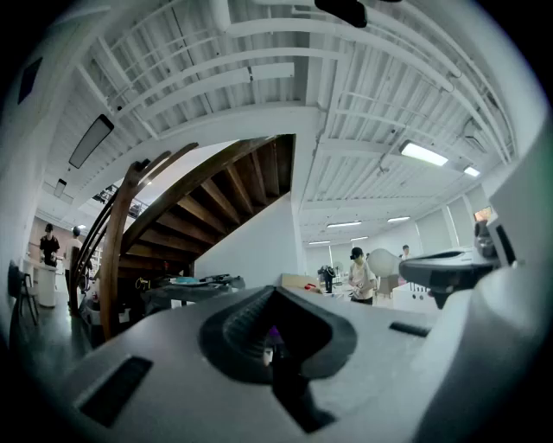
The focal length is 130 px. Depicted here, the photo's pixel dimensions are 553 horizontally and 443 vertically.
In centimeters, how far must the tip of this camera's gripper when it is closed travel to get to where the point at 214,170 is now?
113.8

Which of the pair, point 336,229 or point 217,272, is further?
point 336,229

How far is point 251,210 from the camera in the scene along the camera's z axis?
2.046 metres

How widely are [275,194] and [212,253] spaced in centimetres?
145.5

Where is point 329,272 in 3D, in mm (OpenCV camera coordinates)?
(2282, 2111, 4915)

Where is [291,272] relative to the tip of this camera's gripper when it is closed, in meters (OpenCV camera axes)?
(0.270, 0.759, 1.861)

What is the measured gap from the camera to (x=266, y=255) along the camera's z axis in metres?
2.037

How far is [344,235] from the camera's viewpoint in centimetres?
506.5

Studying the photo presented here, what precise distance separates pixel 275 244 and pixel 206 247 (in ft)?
3.788

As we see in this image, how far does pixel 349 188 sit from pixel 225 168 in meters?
2.475

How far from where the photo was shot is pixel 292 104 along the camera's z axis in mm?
868

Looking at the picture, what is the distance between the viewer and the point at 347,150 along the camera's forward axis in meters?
1.322

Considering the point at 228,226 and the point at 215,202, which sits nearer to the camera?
the point at 215,202

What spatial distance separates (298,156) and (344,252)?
547.6cm

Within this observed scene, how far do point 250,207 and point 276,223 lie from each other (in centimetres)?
54.6

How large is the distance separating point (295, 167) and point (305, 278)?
1.597 m

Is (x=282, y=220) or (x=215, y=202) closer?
(x=215, y=202)

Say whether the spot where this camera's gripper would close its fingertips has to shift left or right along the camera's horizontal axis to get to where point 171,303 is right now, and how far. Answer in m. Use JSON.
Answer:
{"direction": "left", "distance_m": 0.668}

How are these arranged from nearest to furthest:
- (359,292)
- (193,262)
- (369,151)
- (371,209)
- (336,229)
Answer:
(369,151) → (359,292) → (193,262) → (371,209) → (336,229)

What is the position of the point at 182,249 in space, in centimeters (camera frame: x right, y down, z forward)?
(-124.2, 38.2, 154.7)

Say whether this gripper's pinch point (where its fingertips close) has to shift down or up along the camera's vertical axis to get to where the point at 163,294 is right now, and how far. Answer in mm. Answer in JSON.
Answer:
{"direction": "down", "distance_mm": 436}

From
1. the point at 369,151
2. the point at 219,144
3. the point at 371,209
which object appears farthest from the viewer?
the point at 371,209

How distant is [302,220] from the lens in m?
4.001

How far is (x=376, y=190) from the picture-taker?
8.347 ft

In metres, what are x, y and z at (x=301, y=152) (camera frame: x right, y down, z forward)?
(0.309, -0.762, 1.327)

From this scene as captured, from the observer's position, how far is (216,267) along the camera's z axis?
1972mm

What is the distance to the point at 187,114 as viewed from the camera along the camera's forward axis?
3.026 ft
